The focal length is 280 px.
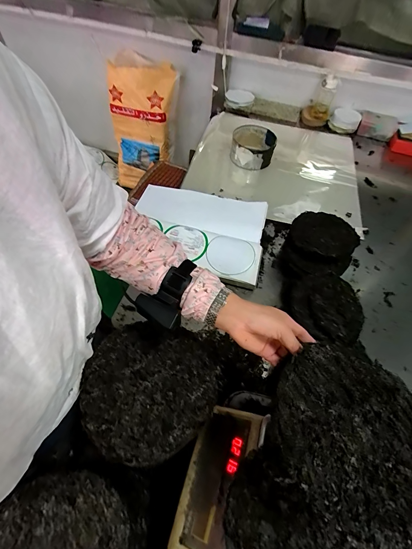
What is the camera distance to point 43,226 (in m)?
0.241

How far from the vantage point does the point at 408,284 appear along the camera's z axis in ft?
3.044

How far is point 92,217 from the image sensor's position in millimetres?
315

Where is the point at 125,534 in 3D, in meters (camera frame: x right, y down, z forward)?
(-0.112, 0.360, 0.383)

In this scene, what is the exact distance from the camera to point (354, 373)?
0.371m

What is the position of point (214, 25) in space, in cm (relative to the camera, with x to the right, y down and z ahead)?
(3.6, -111.8, 124.5)

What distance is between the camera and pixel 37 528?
15.20 inches

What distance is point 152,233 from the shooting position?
409mm

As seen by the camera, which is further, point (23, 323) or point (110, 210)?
point (110, 210)

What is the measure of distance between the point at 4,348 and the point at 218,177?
1.629 m

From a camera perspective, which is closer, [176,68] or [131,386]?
[131,386]

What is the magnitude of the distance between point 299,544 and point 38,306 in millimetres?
419

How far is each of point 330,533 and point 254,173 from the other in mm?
1128

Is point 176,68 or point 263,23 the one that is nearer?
point 263,23

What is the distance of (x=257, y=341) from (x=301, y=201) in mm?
921

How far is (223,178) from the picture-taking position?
1.668m

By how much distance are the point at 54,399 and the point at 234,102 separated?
4.943ft

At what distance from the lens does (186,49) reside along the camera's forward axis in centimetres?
134.1

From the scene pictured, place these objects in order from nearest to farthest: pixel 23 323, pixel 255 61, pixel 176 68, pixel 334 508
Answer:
pixel 23 323
pixel 334 508
pixel 255 61
pixel 176 68

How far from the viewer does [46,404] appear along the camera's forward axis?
0.294 metres

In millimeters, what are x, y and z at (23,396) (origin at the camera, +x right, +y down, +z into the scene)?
(-166, 111, 251)

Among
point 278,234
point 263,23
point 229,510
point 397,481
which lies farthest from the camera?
point 263,23

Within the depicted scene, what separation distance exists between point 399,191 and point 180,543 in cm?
176.6
